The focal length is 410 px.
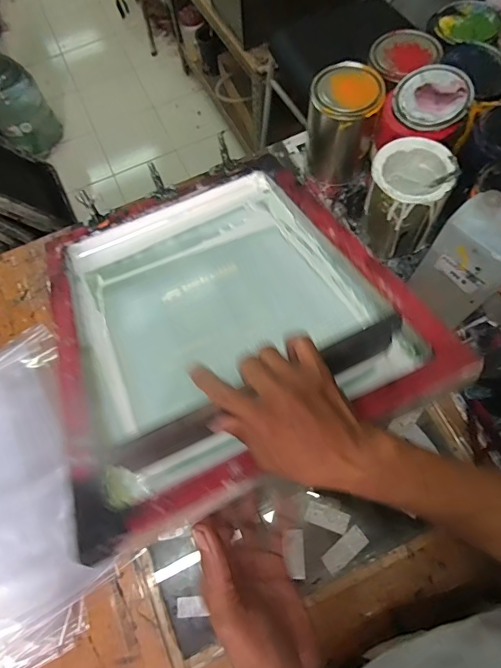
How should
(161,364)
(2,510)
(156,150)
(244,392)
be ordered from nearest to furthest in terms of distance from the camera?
(244,392), (161,364), (2,510), (156,150)

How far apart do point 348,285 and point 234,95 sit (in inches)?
51.46

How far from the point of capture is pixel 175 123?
5.809ft

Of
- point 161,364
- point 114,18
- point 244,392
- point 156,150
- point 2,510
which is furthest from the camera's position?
point 114,18

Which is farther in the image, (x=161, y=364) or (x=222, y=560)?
(x=161, y=364)

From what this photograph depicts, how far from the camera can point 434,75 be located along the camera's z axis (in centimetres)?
56.8

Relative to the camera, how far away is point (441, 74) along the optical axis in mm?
565

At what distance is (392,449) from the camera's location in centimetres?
32.9

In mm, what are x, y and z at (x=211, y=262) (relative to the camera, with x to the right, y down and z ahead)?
(-57, -105, 598)

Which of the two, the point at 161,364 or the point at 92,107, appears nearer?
the point at 161,364

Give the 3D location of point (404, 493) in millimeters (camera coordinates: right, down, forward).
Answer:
(119, 124, 316)

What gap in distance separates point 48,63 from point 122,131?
0.62 m

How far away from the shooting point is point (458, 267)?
0.49 meters

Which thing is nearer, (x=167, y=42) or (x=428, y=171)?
(x=428, y=171)

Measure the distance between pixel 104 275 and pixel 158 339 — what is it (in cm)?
18.3

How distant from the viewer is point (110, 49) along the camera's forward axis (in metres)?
1.93

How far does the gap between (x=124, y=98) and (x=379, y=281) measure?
1.82m

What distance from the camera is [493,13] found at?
2.004 ft

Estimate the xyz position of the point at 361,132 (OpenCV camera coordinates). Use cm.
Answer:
(17.2, -31.3, 63.1)

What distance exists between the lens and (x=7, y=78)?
4.854 ft

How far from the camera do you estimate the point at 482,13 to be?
2.016 feet

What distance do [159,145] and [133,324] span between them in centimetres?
144.9

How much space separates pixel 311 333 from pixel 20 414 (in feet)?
1.46
